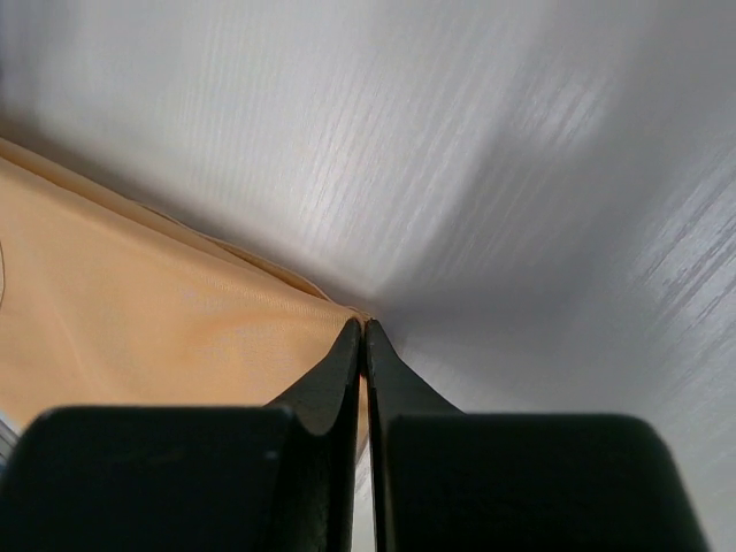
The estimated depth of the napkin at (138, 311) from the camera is 0.198 metres.
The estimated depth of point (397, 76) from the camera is 0.120 metres.
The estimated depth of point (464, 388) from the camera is 0.145 metres.
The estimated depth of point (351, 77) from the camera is 0.126 metres.
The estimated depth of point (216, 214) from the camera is 0.168 metres.
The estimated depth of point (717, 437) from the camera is 0.115 metres.
